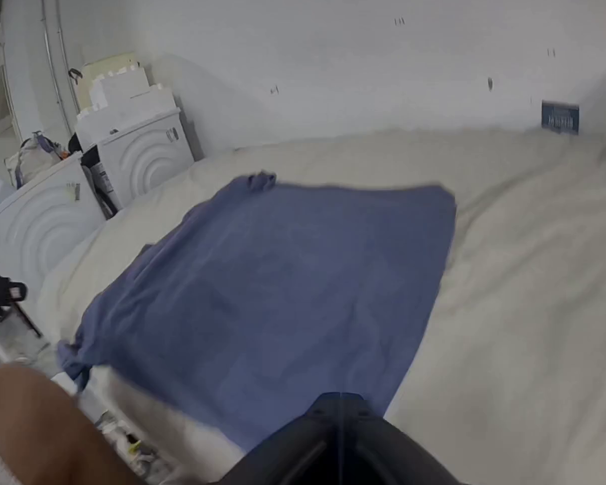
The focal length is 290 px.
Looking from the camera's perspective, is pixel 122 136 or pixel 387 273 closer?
pixel 387 273

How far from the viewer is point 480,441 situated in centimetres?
14.9

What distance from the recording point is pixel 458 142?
0.734 meters

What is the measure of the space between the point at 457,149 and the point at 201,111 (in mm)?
1466

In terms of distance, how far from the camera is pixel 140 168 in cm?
129.2

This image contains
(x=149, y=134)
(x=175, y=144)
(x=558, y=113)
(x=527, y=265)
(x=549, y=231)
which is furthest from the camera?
(x=175, y=144)

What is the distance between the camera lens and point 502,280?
0.269 meters

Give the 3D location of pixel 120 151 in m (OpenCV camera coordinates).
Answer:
(-0.895, -0.454, 1.183)

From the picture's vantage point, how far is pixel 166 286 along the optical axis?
0.436m

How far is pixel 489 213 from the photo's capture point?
1.232 ft

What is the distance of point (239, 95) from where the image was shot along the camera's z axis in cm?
140.3

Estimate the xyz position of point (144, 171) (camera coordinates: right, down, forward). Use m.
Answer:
(-0.822, -0.378, 1.320)

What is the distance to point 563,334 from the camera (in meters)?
0.186

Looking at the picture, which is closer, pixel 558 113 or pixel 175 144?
pixel 558 113

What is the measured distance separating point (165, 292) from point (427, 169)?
57.2cm

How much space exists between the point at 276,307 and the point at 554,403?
0.310 meters

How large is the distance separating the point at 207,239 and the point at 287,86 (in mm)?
1047

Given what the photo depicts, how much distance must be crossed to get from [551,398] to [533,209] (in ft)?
1.076

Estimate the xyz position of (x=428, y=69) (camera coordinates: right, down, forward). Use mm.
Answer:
(478, -721, 950)

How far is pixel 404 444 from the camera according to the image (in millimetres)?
61

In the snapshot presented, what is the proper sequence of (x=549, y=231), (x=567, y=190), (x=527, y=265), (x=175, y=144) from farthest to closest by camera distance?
(x=175, y=144)
(x=567, y=190)
(x=549, y=231)
(x=527, y=265)

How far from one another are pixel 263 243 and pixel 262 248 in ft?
0.044
